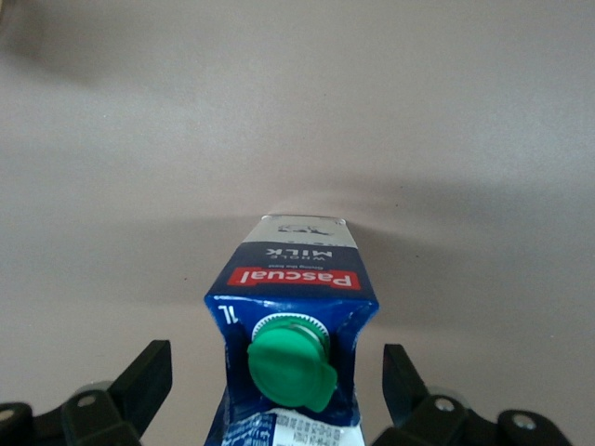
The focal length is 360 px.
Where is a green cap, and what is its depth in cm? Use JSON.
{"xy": [289, 370], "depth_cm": 12.9}
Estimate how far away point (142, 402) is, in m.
0.124
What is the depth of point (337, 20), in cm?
29.0
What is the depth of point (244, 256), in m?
0.184
